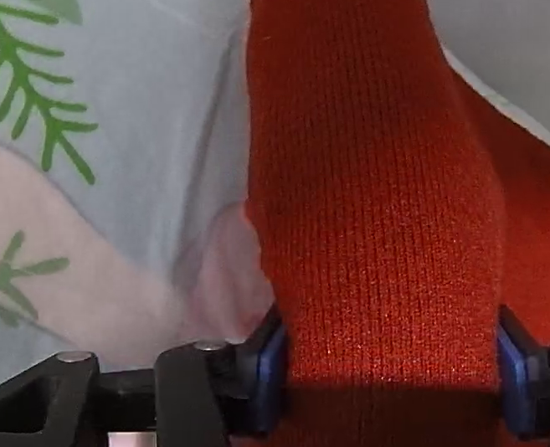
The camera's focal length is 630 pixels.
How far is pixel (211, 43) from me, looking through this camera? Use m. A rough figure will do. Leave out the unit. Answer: 0.21
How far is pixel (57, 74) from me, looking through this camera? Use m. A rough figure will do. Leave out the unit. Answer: 0.17
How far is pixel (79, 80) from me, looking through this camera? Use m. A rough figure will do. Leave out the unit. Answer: 0.18
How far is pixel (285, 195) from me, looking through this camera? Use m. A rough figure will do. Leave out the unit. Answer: 0.15
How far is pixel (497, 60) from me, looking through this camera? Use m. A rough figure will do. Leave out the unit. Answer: 0.39
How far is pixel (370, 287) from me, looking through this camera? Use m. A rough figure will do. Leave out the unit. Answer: 0.12
